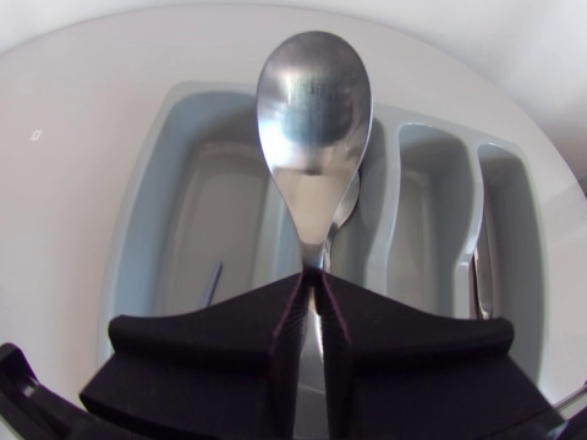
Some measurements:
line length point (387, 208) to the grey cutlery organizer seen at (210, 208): 0.122 m.
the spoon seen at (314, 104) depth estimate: 0.079 m.
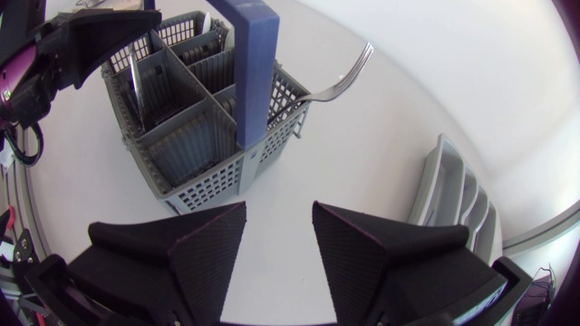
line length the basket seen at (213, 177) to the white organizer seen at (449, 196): 0.397 m.
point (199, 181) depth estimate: 0.141 m.
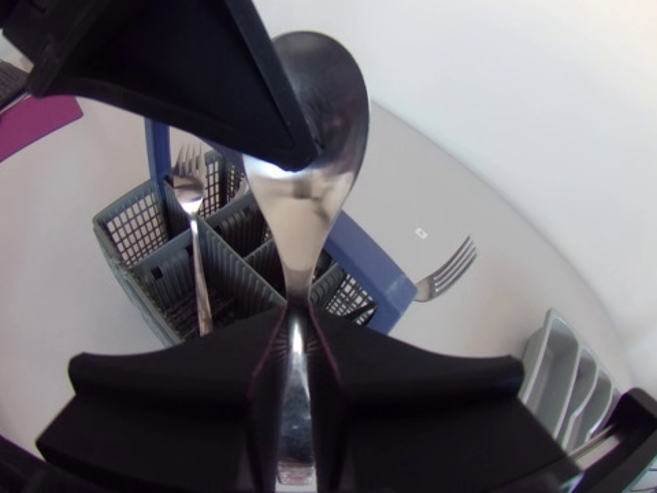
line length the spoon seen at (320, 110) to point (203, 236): 0.187 m.
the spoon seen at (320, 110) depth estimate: 0.077 m.
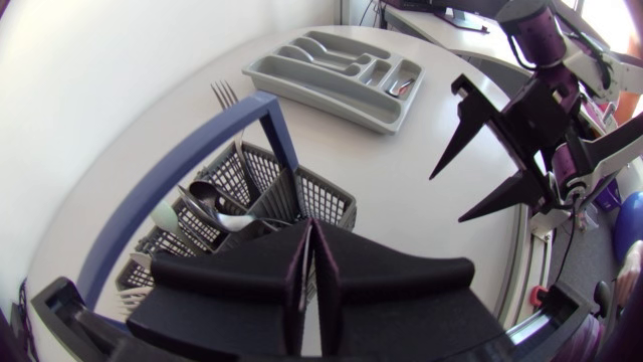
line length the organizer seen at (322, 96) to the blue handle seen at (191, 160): 0.326 m.
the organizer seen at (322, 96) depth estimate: 0.400 m.
